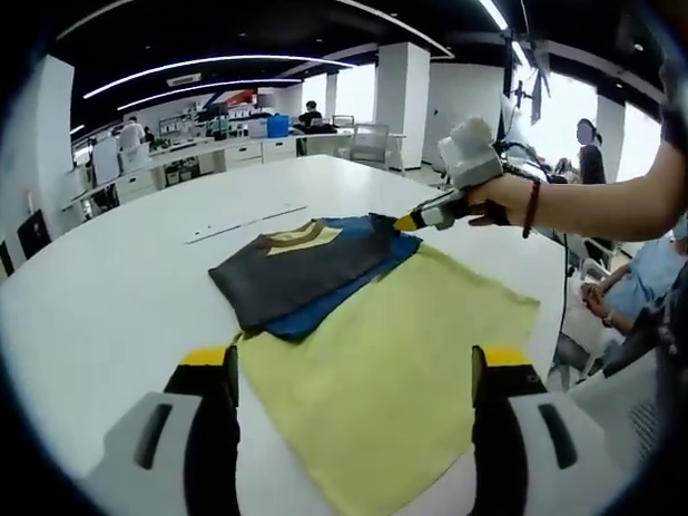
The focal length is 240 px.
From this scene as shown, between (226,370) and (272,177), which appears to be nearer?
(226,370)

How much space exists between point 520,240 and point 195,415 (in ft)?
2.064

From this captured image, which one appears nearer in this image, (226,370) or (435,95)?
(226,370)

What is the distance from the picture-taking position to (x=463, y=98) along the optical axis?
3.703m

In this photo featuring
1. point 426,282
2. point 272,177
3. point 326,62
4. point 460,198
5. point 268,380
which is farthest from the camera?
point 326,62

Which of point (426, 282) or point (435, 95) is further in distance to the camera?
point (435, 95)

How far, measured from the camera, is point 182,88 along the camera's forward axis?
3904 mm

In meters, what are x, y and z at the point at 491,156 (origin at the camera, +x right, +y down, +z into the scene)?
(0.166, -0.113, 0.209)

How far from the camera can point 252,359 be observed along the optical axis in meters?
0.214

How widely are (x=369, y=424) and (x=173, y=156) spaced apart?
2.783 m

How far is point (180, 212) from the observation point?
0.539 meters

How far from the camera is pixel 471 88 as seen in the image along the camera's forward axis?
346.5 cm

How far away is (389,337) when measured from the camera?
0.248m

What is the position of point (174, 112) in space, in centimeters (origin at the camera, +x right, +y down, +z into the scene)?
(-473.4, -391.8, 422.9)

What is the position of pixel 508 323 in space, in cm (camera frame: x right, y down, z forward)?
(21.9, 9.1, 25.1)

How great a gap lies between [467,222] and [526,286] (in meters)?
0.246

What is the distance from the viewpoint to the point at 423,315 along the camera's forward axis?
0.274 metres

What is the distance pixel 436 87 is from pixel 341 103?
2.551 meters

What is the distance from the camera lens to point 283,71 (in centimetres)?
528.4

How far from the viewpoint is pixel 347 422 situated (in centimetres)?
16.7

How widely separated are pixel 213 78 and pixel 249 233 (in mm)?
7083

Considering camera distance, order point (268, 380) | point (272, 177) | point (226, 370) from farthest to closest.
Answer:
point (272, 177), point (268, 380), point (226, 370)

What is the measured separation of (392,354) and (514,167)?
28.06 inches
